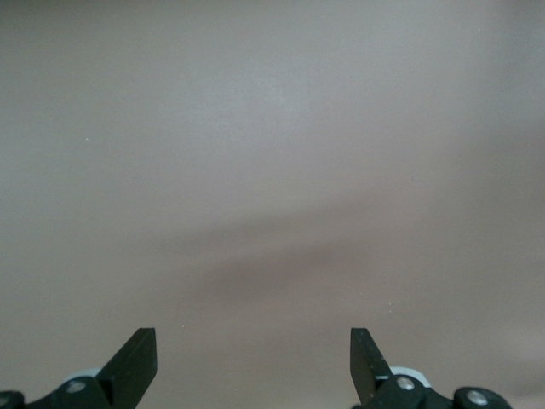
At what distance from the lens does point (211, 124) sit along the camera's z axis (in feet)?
1.812

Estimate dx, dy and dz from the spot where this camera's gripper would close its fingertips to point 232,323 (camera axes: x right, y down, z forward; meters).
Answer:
(-0.070, 0.155, 0.459)

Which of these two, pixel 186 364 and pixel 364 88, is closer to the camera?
pixel 364 88

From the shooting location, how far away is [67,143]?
54.7 centimetres

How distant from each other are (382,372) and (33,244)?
2.148 ft

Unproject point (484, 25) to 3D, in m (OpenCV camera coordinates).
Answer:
(0.347, -0.301, 0.541)

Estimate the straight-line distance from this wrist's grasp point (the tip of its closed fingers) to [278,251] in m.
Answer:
0.436

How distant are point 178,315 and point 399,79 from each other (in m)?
0.575

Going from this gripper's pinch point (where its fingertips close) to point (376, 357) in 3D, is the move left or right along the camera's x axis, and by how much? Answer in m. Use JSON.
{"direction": "right", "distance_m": 0.047}

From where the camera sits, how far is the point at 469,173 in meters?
0.588

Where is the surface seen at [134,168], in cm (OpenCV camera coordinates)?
(-24.0, -6.8, 56.0)

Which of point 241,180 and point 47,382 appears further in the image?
point 47,382

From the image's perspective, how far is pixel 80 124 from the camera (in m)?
0.542

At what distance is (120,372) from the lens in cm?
11.6

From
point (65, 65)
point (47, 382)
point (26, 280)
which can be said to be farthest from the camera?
point (47, 382)

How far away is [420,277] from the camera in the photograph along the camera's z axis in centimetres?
62.3

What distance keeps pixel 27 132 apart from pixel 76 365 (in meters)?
0.436

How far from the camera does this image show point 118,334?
617mm

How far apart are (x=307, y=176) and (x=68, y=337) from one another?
1.760ft

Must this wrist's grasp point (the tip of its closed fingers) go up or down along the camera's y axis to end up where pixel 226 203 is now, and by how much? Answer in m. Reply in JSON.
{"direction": "up", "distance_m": 0.071}

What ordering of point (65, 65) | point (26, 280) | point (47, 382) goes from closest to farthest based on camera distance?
point (65, 65) → point (26, 280) → point (47, 382)

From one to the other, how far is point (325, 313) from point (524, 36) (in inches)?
23.17

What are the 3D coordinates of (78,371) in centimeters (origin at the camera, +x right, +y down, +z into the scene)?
(-37.6, 31.2, 62.7)

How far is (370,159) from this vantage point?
1.889ft

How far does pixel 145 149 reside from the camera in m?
0.555

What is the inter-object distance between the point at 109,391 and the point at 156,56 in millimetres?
534

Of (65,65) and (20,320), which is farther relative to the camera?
(20,320)
